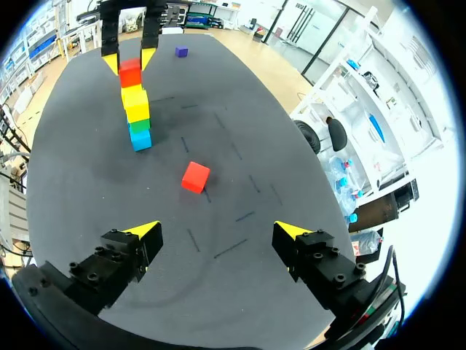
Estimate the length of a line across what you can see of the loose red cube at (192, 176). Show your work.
True span: about 3.2 cm
Edges: (184, 173), (206, 182)
Span in pixels = sqrt((206 - 184)^2 + (182 - 173)^2) = 24 px
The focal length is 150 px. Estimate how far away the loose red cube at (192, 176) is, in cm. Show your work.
Distance = focal length * true span / span in pixels = 150 * 3.2 / 24 = 20.0 cm
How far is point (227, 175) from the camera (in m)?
0.251
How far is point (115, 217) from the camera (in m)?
0.172
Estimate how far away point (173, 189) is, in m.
0.216
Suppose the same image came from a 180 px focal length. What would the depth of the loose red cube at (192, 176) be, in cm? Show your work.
Distance = focal length * true span / span in pixels = 180 * 3.2 / 24 = 24.0 cm
